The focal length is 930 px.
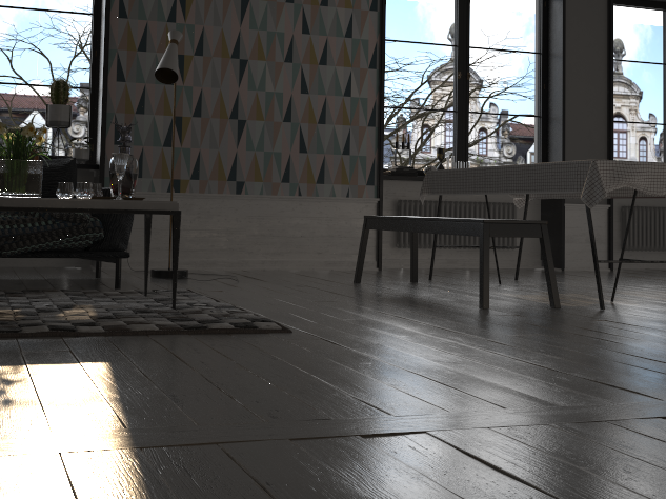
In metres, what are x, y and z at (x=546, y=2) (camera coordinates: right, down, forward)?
(1.98, -2.29, 8.59)

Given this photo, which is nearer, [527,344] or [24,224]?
[527,344]

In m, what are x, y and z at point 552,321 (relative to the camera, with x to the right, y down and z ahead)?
(1.00, 0.32, 4.40)

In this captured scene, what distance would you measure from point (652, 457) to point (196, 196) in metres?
5.58

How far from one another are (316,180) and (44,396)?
537 cm

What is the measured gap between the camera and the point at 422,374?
2841 mm

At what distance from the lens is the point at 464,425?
219cm

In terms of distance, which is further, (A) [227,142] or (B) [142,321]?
(A) [227,142]

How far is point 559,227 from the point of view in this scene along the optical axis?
334 inches

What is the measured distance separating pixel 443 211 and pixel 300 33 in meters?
2.03

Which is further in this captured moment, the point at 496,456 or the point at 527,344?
the point at 527,344

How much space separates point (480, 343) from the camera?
3.59 metres

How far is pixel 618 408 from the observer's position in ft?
8.00

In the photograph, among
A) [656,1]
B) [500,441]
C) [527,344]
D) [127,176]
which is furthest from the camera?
[656,1]

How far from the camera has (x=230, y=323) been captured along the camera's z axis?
12.2ft

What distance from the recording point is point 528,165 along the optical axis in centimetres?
552

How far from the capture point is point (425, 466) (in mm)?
1847

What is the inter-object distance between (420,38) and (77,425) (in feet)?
137

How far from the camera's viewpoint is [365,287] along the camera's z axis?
6.00 meters

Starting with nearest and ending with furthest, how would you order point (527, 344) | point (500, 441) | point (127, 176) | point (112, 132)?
point (500, 441), point (527, 344), point (127, 176), point (112, 132)

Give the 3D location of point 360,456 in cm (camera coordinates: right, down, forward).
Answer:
(5, 40, 189)

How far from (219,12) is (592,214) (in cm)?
386

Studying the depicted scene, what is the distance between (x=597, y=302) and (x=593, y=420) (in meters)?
3.25
